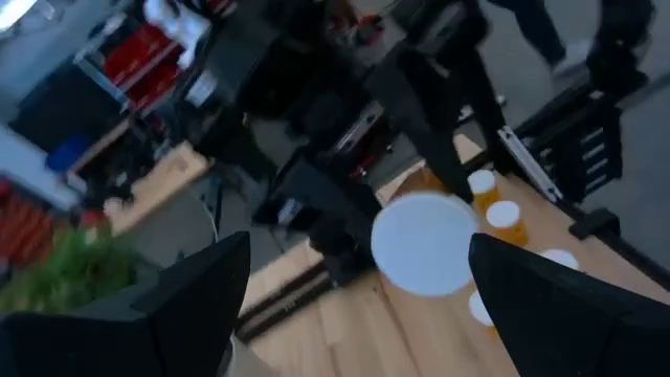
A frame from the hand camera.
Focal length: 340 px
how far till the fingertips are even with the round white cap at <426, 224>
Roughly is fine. Approx. 3 cm.
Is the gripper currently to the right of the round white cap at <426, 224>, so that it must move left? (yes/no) No.
